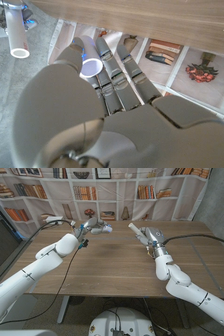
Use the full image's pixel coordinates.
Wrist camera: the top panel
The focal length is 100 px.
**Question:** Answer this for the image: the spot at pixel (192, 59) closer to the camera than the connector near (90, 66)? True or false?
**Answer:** False.

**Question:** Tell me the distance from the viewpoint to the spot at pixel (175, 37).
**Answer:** About 44.7 cm.

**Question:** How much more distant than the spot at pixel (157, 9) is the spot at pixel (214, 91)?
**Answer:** About 8.8 cm further away.

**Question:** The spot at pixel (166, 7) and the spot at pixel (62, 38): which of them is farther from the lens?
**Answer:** My answer is the spot at pixel (62, 38).

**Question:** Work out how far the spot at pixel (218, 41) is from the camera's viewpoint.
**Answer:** About 37.0 cm from the camera.

